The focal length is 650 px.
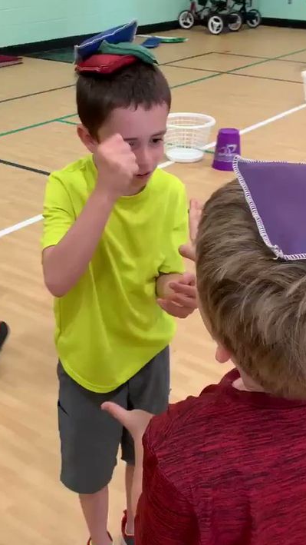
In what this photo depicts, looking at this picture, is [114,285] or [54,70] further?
[54,70]

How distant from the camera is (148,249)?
3.87 ft

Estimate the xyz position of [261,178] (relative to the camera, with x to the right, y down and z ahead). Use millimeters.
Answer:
(104, -90, 625)

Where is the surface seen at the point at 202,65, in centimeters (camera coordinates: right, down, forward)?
(54, -229, 721)

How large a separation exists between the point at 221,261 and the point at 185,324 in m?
1.86

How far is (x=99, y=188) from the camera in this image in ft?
3.17

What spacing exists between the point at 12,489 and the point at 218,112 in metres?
4.16

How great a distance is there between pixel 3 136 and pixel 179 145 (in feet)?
4.28

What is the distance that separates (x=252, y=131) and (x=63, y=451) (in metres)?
3.84

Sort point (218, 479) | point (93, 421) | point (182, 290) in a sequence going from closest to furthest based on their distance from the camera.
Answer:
point (218, 479) → point (182, 290) → point (93, 421)

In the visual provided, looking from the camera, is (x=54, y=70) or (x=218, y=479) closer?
(x=218, y=479)

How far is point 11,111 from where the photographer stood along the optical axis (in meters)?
5.27

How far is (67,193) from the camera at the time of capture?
1.13 meters

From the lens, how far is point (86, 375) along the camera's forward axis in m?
1.20

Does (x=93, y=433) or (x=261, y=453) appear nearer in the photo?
(x=261, y=453)

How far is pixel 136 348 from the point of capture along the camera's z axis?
123cm

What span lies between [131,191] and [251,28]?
9856mm

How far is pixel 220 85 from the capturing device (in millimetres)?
6250

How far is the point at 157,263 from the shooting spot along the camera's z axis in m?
1.19

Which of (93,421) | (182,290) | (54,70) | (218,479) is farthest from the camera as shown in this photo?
(54,70)

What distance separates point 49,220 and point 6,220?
2229 millimetres

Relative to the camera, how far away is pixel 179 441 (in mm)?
645

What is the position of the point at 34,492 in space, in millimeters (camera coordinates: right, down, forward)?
(-311, 577, 1707)
